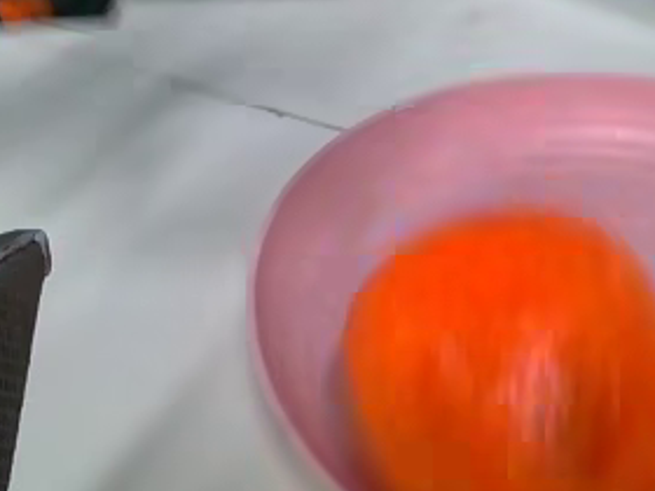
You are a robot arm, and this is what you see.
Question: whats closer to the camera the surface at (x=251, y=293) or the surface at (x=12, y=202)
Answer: surface at (x=251, y=293)

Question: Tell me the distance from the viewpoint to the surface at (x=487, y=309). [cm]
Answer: 19.3

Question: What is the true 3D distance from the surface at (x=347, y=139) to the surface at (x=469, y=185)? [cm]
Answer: 4.3

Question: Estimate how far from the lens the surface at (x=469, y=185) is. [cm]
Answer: 30.1

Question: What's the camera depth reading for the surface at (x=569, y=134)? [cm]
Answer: 31.3

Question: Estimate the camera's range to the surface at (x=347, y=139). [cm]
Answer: 31.0

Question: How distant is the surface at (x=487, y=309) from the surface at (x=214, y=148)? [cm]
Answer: 16.6

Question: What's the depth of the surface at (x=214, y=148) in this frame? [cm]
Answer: 33.4

